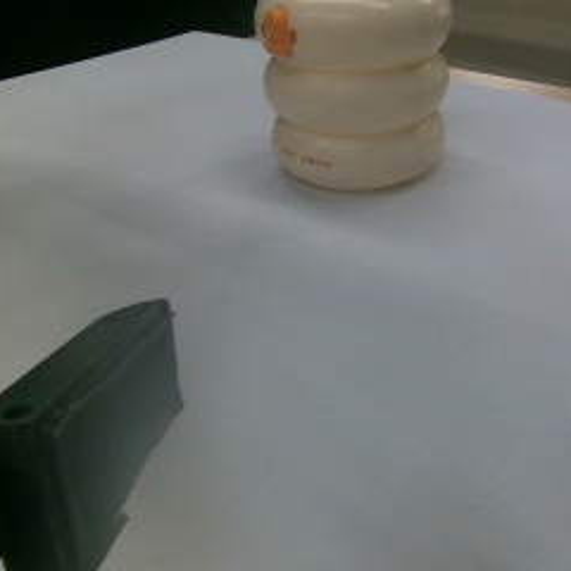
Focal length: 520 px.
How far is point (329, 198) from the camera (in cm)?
28.5
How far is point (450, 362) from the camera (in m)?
0.186
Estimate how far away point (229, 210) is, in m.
0.278
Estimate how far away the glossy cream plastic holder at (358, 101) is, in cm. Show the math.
True size: about 9.3 cm
Opposite edges: (267, 96), (443, 96)
Size in the image = 443 - 267 = 176 px
Depth = focal length * true size / size in the image = 520 * 9.3 / 176 = 27.5 cm
